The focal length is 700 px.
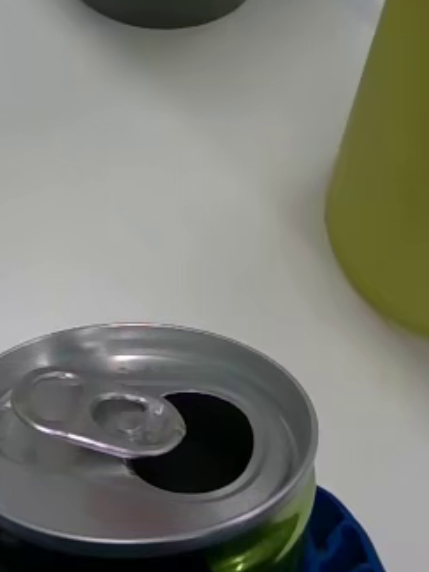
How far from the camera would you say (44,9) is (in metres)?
0.48

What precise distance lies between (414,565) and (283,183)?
0.23m

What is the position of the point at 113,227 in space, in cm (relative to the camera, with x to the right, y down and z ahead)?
(-6.2, -3.5, 41.5)

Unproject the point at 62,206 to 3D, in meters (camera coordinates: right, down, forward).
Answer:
(-0.093, -0.049, 0.416)

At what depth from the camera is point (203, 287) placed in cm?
40.8

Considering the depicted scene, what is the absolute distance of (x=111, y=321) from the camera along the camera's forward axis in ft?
1.28

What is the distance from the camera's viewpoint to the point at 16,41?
46.3 cm

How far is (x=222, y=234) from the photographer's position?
16.65 inches

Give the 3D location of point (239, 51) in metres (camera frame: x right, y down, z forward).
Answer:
(0.017, -0.162, 0.480)

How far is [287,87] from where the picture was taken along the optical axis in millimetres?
472

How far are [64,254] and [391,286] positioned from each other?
7.27 inches

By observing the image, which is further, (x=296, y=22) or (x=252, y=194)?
(x=296, y=22)

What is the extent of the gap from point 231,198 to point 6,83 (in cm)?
17.0

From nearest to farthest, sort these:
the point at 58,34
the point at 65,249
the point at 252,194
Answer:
the point at 65,249
the point at 252,194
the point at 58,34

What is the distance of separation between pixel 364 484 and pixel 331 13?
12.76 inches

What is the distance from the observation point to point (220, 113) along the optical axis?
458 millimetres

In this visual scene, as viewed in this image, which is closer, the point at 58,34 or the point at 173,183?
the point at 173,183

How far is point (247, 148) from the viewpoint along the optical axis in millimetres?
449

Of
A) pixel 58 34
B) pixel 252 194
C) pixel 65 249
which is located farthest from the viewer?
pixel 58 34

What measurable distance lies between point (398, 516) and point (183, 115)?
10.66 inches

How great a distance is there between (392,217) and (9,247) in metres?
0.21

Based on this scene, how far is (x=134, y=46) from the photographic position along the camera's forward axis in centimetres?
47.2
